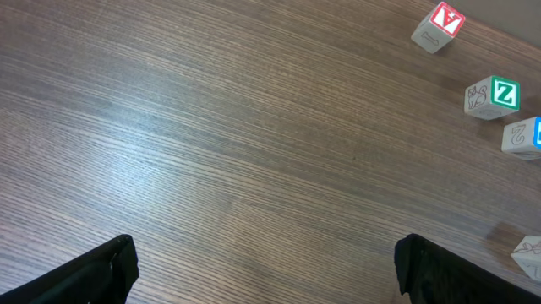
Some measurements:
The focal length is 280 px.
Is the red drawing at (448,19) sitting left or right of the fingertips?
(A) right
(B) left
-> A
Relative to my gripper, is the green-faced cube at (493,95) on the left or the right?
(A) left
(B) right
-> B
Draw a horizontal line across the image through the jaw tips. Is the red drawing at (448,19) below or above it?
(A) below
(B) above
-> B
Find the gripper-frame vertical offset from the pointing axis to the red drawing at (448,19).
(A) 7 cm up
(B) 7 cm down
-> A
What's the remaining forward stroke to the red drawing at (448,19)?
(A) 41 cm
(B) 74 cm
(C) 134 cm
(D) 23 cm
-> D
